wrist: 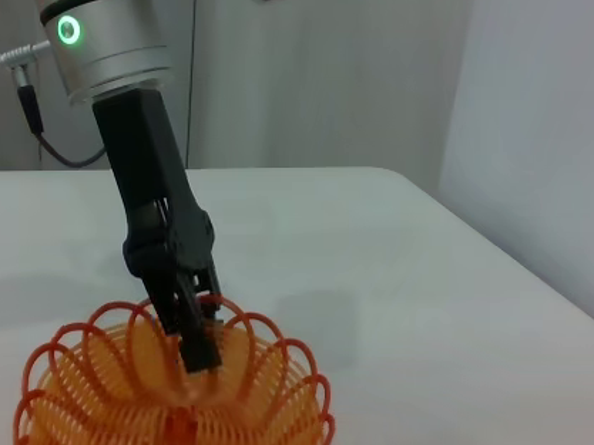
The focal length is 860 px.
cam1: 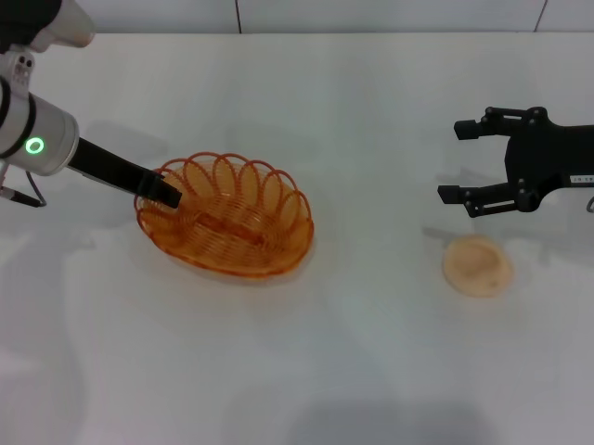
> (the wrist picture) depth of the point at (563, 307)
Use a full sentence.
The distance between the lens and the point at (563, 307) is 65.9 cm.
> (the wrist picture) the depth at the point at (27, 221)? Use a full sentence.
The camera sees the point at (27, 221) at a depth of 66.9 cm.
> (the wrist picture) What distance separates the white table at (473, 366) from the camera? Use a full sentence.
The image puts the white table at (473, 366) at a depth of 56.1 cm.
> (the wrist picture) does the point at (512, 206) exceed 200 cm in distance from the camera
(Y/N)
N
